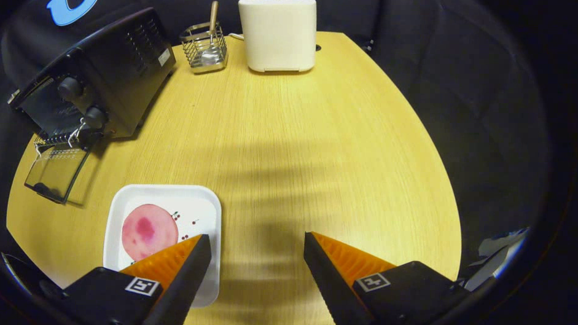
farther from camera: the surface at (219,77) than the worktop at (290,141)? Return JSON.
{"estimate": true}
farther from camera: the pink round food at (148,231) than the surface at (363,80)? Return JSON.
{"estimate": false}
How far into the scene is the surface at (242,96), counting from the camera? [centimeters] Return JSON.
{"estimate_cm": 29.7}
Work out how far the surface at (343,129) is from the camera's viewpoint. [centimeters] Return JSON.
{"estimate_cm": 26.0}
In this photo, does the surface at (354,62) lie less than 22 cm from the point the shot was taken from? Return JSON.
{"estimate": false}
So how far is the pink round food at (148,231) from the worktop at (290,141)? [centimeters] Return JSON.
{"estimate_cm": 21.5}
